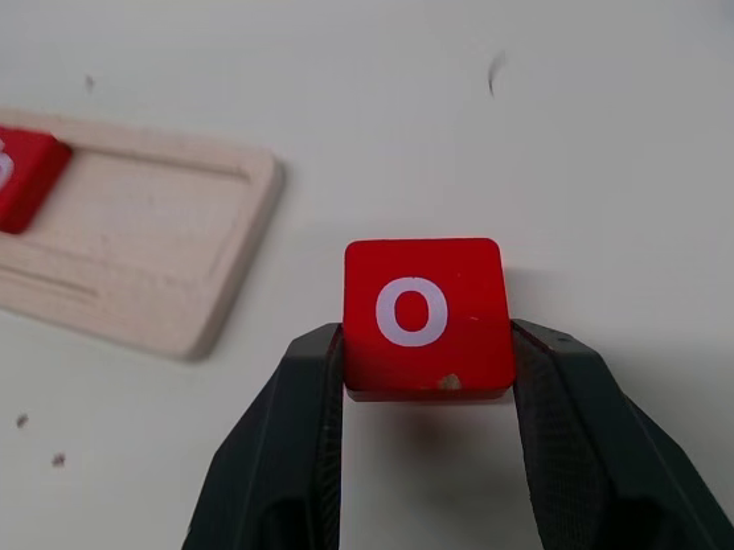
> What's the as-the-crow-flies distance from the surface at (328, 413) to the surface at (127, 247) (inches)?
Somewhere around 3.7 in.
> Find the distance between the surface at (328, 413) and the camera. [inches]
About 2.8 in from the camera.
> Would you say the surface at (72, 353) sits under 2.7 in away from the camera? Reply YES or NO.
NO
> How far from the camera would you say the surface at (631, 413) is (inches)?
Estimated at 2.6 in.
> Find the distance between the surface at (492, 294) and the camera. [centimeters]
That's 9.8 cm.
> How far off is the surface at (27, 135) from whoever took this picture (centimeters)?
Approximately 15.4 cm.
